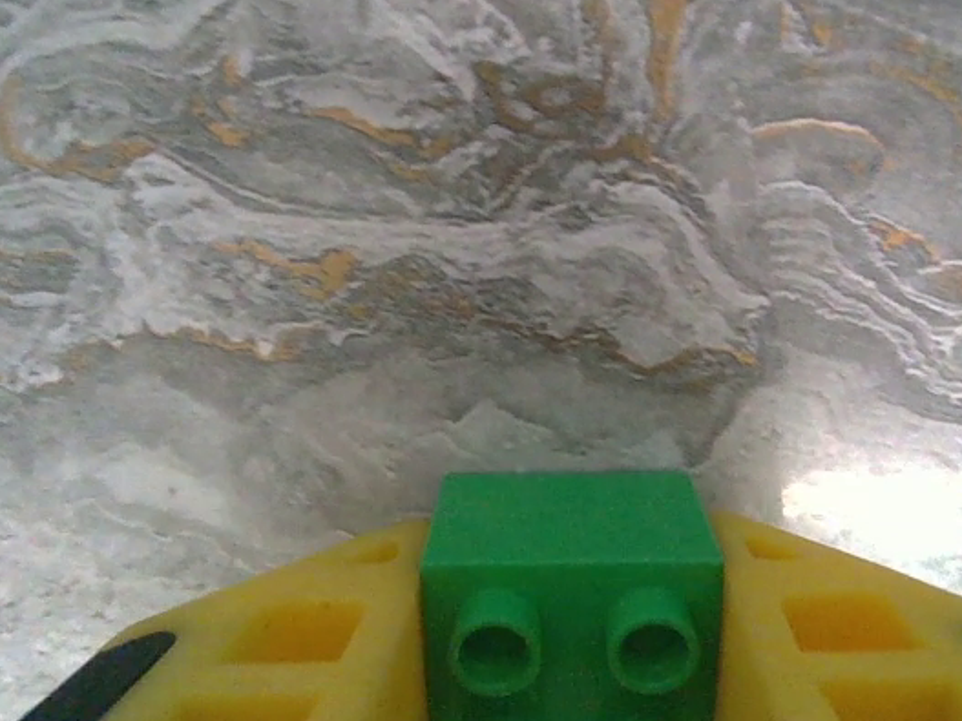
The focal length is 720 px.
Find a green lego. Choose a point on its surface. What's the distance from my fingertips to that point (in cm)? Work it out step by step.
Where the fingertips would meet: at (566, 559), depth: about 9.3 cm
Green lego: at (574, 585), depth: about 7.2 cm
Ahead = object depth - fingertip depth = 7.2 - 9.3 = -2.1 cm
Right of the fingertips: about 0.0 cm
Down from the fingertips: about -0.5 cm
Total distance = sqrt(ahead^2 + right^2 + down^2) = sqrt((-2.1)^2 + 0.0^2 + (-0.5)^2) = 2.2 cm
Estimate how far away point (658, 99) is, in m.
0.082
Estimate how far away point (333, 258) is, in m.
0.085
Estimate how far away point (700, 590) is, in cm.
7.3
